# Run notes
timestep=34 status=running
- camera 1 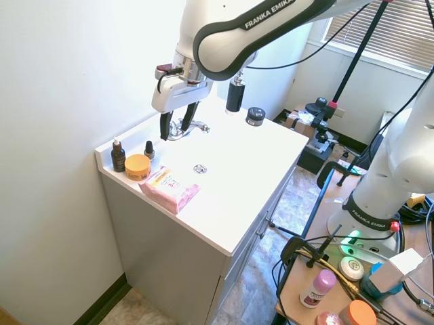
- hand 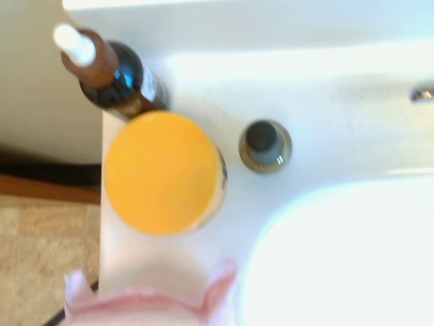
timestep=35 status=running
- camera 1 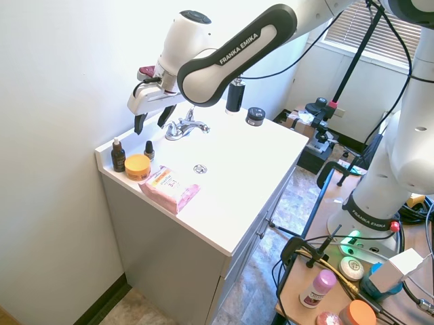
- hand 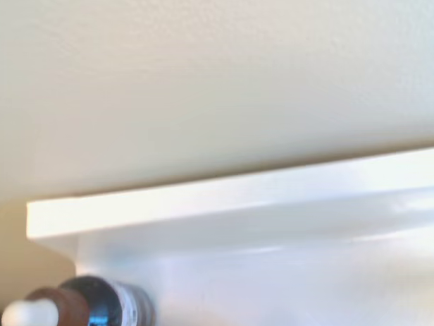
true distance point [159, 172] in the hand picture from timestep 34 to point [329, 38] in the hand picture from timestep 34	141 millimeters
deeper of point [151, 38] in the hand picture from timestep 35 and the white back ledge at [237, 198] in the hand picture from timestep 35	the white back ledge at [237, 198] in the hand picture from timestep 35
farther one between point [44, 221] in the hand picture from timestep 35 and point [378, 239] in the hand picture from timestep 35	point [378, 239] in the hand picture from timestep 35
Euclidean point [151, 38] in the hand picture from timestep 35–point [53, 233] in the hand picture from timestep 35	120 millimeters
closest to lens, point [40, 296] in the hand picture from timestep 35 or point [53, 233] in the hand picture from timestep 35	point [40, 296] in the hand picture from timestep 35
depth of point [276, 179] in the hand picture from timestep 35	195 millimeters
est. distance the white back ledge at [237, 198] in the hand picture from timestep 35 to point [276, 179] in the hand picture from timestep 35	20 millimeters
